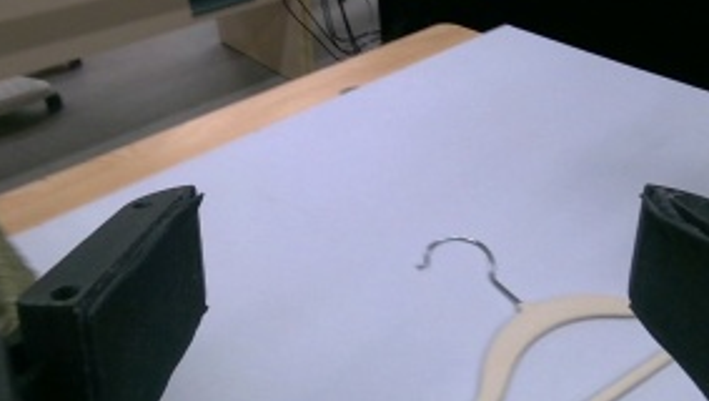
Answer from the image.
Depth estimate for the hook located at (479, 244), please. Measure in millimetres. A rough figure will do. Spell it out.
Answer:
Three hundred eighty-nine millimetres.
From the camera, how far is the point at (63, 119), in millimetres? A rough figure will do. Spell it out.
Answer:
One thousand seven hundred thirty-seven millimetres.
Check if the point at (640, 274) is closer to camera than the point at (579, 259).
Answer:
Yes.
